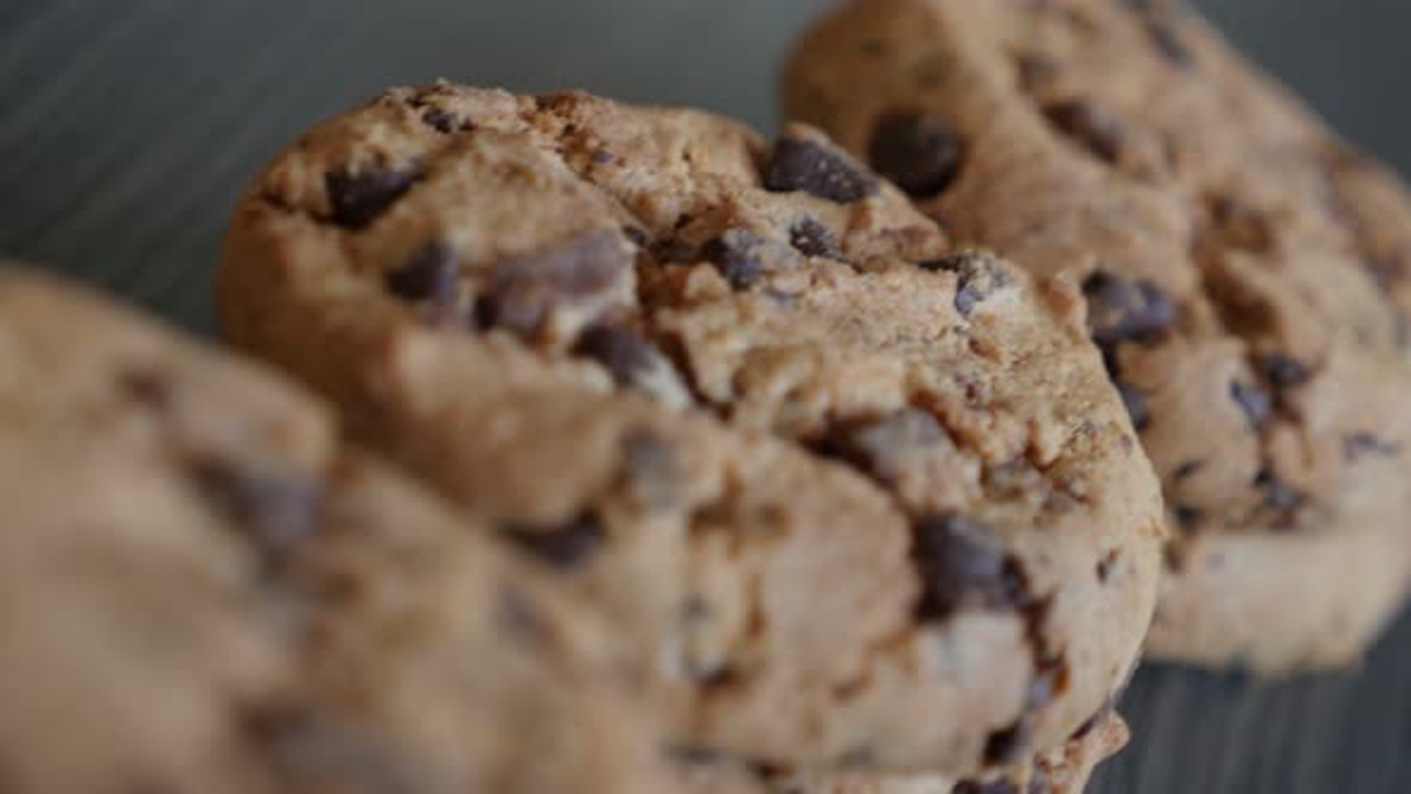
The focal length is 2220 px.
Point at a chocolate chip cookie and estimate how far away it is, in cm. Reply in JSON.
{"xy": [723, 414], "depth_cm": 13.3}
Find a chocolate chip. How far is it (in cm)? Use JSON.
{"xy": [553, 281], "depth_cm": 13.2}
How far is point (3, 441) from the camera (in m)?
0.107
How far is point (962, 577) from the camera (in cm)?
13.1
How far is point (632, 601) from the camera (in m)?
0.122
